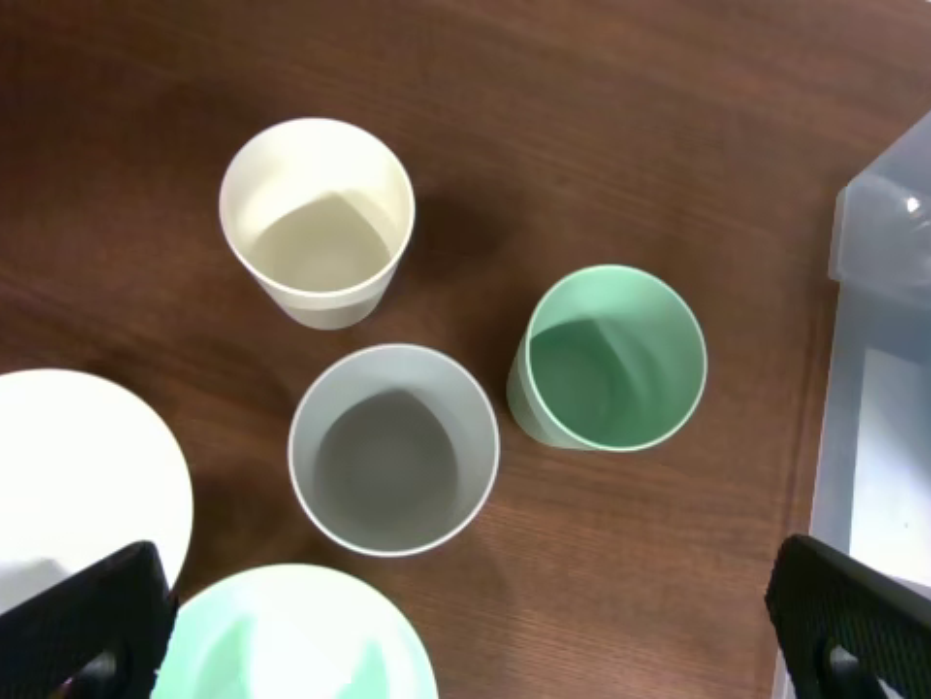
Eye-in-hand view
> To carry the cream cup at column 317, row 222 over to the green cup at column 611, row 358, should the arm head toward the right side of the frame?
yes
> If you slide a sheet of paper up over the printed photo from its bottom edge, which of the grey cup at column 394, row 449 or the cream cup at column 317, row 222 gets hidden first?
the grey cup
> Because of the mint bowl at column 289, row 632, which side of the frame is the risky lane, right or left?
left
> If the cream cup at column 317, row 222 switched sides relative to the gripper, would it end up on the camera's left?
no
